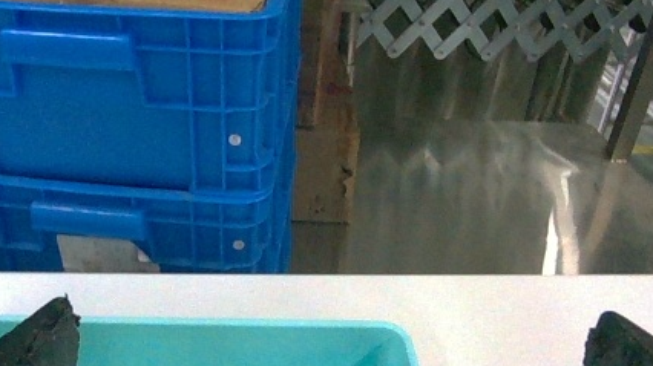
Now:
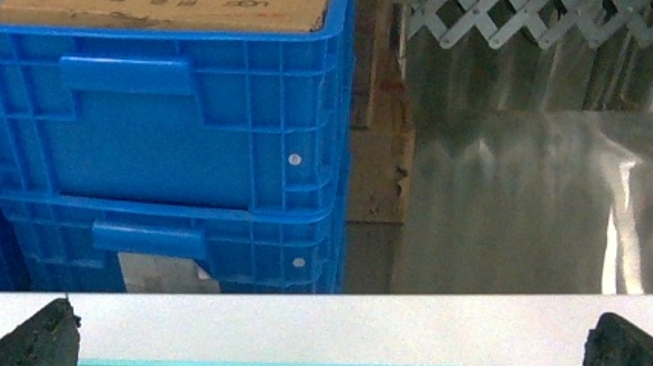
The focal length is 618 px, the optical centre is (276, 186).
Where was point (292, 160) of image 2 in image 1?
[232, 140]
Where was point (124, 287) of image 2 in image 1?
[63, 269]
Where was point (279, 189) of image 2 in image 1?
[219, 169]
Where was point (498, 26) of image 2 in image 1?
[443, 38]
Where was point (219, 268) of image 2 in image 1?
[159, 251]
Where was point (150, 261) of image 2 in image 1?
[90, 243]
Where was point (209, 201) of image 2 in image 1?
[150, 182]
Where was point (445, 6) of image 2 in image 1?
[392, 17]
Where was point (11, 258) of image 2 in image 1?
out of view
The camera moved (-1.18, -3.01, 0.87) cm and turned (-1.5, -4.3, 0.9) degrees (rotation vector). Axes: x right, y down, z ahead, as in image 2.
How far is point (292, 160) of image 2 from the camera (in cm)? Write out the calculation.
In image 1: (232, 140)
Lens distortion: small
Corrected for the turn = (232, 140) rotated by (1.5, 4.3, -0.9) degrees = (278, 124)
Shift in y = 124 - 160 = -36 px
Pixels from centre = 124 - 186 = -62 px
Depth = (focal length * move down - pixels from centre * move ahead) / shift = (618 * (-3.01) - (-62) * 0.87) / (-36) = (-1860.18 - (-53.94)) / (-36) = -1806.24 / (-36) = 50.2 cm
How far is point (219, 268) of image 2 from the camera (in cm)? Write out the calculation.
In image 1: (159, 251)
Lens distortion: small
Corrected for the turn = (159, 251) rotated by (1.5, 4.3, -0.9) degrees = (208, 235)
Shift in y = 235 - 268 = -33 px
Pixels from centre = 235 - 186 = 49 px
Depth = (focal length * move down - pixels from centre * move ahead) / shift = (618 * (-3.01) - 49 * 0.87) / (-33) = (-1860.18 - 42.63) / (-33) = -1902.81 / (-33) = 57.7 cm
